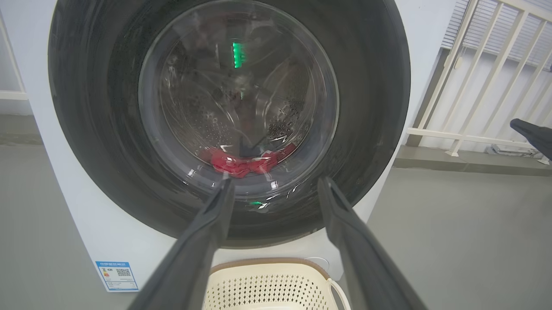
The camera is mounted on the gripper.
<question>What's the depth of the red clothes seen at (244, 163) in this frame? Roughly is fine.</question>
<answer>45 centimetres.</answer>
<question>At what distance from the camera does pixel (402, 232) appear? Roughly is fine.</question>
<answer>87 centimetres.</answer>
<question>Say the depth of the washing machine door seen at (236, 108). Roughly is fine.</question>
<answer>40 centimetres.</answer>
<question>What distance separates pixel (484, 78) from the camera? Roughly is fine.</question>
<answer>134 centimetres.</answer>
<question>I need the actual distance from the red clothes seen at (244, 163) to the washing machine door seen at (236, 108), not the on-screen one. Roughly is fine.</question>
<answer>12 centimetres.</answer>
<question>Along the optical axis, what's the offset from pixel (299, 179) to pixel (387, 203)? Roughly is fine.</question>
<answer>64 centimetres.</answer>
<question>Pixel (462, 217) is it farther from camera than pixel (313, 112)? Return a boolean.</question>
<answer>True</answer>
